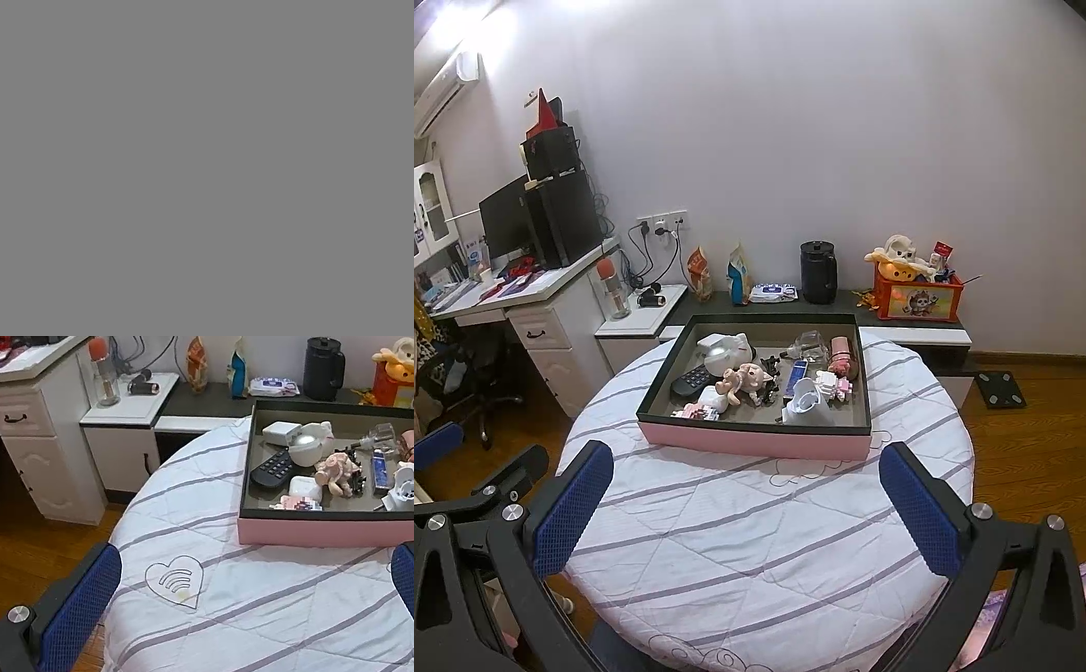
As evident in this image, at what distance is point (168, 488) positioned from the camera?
1.457ft

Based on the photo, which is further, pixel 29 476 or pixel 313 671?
pixel 29 476

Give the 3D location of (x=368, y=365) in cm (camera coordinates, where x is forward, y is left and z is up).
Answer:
(113.0, -65.2, 55.2)

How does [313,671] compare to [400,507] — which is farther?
[400,507]

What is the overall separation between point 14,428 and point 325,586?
1117 mm

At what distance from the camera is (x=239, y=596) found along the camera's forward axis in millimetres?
327

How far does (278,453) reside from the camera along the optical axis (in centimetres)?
44.9

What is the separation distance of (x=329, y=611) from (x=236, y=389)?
1025mm

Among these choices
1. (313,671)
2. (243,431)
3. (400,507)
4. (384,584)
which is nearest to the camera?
(313,671)

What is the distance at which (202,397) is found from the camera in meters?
1.219

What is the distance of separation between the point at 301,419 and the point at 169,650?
0.387m

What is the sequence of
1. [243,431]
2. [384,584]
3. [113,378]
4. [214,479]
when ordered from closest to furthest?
[384,584], [214,479], [243,431], [113,378]

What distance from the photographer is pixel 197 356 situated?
115.6 cm

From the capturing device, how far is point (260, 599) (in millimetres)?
321

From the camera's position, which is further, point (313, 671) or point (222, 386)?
point (222, 386)

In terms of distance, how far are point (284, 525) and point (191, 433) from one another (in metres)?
0.813

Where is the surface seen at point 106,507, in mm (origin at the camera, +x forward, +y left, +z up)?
(1437, 452, -23)

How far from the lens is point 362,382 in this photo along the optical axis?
1186mm

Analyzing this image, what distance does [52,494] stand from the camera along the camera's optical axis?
49.21 inches

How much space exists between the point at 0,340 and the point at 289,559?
4.730 ft

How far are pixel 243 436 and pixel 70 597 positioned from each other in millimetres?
463

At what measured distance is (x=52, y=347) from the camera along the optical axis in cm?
93.5

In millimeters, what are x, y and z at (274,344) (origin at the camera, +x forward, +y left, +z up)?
(1156, -257, 625)
